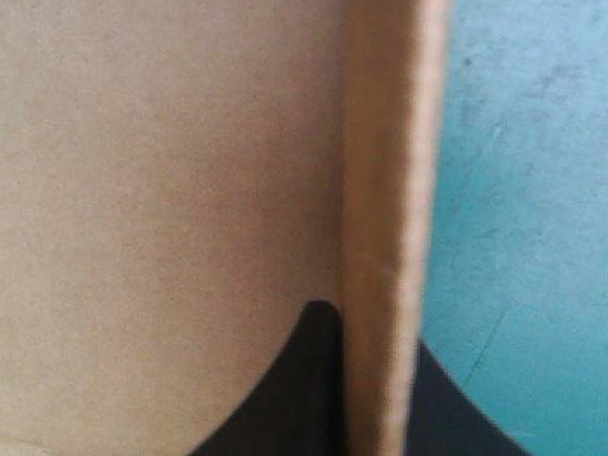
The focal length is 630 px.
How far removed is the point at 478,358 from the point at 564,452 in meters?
0.039

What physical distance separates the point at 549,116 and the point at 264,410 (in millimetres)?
110

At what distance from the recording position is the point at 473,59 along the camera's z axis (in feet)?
0.504

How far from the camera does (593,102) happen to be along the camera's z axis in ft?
0.504

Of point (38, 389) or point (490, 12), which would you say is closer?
point (490, 12)

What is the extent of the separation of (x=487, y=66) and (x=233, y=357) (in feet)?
0.345

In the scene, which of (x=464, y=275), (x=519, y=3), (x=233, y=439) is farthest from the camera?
(x=464, y=275)

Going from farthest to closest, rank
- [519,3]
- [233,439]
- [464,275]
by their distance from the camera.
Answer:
1. [464,275]
2. [519,3]
3. [233,439]

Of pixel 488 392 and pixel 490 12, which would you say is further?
pixel 488 392

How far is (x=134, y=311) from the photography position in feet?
0.601

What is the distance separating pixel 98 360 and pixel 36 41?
0.291 feet

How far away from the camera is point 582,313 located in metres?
0.172

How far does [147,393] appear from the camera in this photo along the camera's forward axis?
19.1 centimetres

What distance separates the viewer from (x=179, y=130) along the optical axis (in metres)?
0.166

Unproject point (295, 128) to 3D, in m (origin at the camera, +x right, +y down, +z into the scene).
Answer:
(-0.002, -0.026, 0.162)

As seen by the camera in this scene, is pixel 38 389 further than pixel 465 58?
Yes

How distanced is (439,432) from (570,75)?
0.356 feet

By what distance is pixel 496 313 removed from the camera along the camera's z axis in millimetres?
174

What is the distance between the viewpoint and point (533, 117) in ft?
0.513

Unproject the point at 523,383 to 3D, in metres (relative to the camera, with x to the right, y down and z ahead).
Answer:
(0.062, 0.043, 0.180)

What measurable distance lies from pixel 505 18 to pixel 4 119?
130mm

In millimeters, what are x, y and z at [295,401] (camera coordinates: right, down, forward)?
(-1, 23, 86)

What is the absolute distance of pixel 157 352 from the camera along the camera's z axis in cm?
18.6
